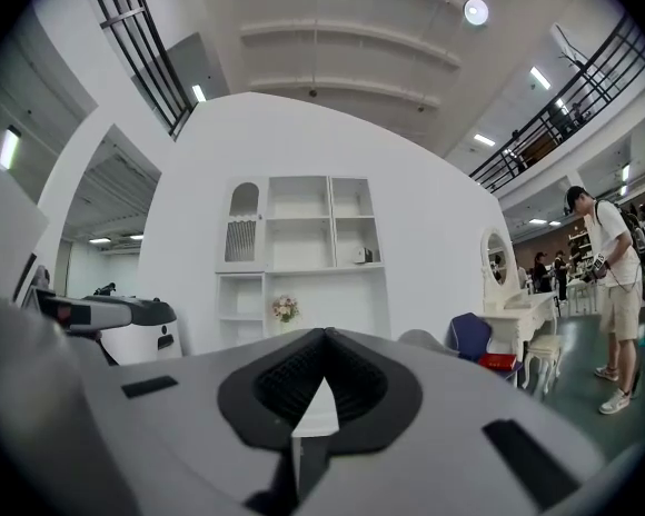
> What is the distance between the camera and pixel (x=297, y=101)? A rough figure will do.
156 centimetres.
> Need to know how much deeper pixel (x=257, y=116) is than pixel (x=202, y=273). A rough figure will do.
37 centimetres.
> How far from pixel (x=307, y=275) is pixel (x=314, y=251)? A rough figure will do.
18 centimetres.
